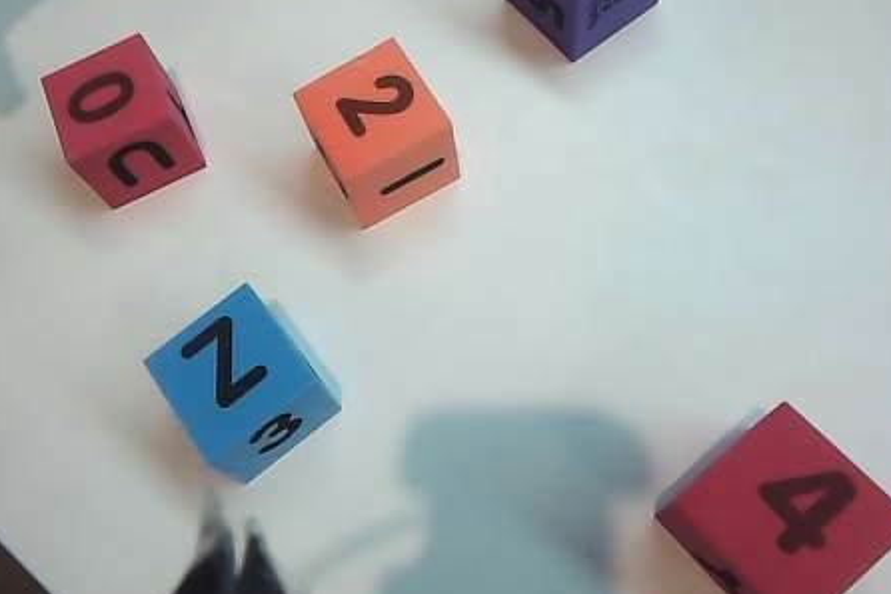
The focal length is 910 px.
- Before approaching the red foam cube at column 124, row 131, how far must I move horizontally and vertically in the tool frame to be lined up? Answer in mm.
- Left by 83 millimeters / down by 99 millimeters
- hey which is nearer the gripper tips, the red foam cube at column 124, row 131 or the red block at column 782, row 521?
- The red block
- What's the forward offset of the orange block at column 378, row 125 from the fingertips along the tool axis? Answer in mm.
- 272 millimeters
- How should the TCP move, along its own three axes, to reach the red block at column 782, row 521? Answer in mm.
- Right by 149 millimeters / down by 151 millimeters / forward by 131 millimeters
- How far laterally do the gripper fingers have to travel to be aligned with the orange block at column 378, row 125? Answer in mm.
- Right by 27 millimeters
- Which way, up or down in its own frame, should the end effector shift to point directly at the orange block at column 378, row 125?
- Down
